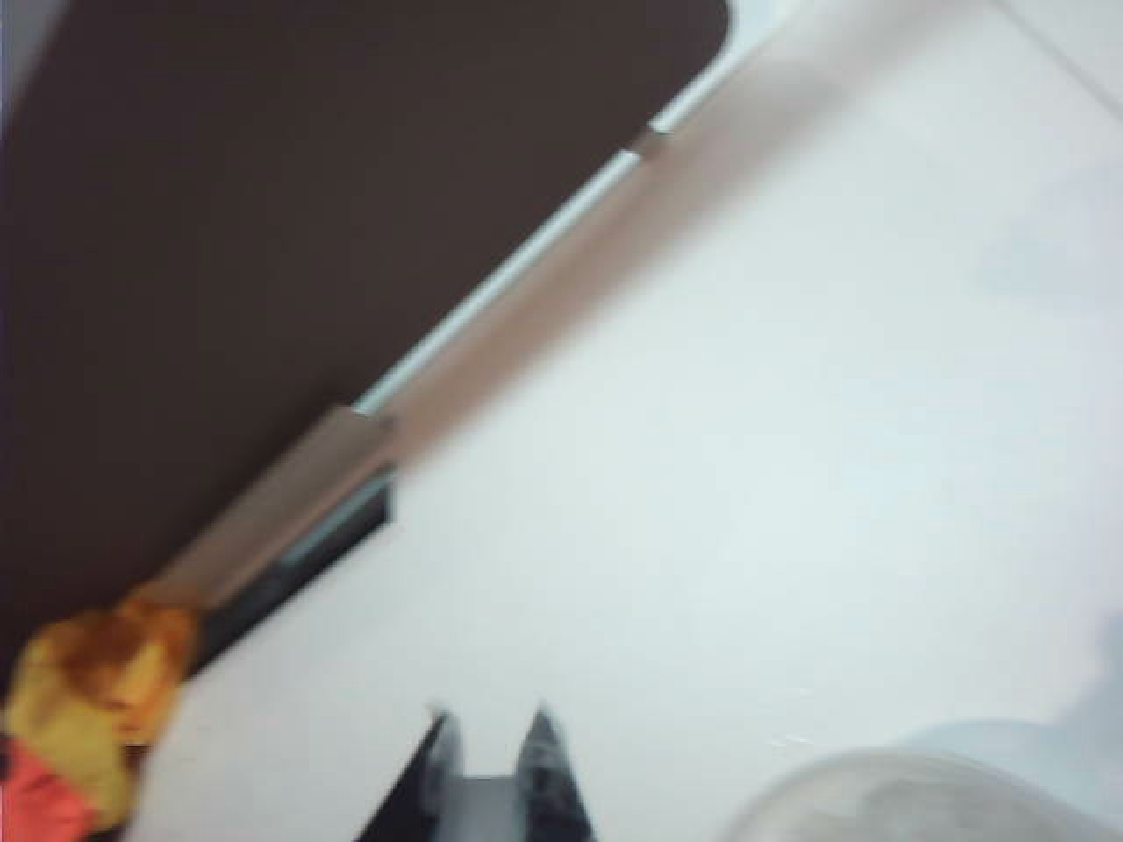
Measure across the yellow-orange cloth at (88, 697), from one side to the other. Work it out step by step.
Physical span ≈ 14.8 cm
Edges: (15, 667), (161, 727)
Apparent span = √((161 − 15)² + (727 − 667)²) = 158 px
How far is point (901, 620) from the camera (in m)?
0.327
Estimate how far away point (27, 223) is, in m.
0.529
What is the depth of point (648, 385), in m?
0.489
